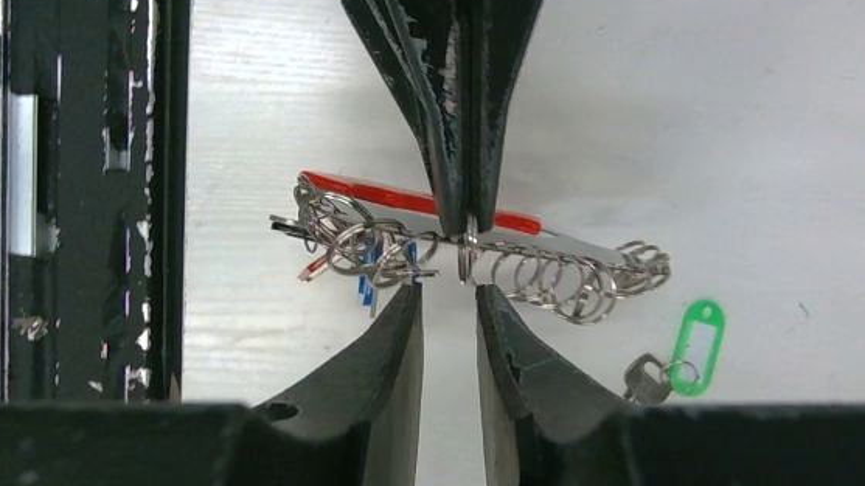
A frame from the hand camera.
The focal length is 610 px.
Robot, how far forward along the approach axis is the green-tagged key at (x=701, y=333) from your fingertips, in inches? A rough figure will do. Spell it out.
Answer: Three inches.
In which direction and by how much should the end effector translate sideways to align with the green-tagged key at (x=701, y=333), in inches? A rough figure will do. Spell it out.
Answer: Five inches to the right.
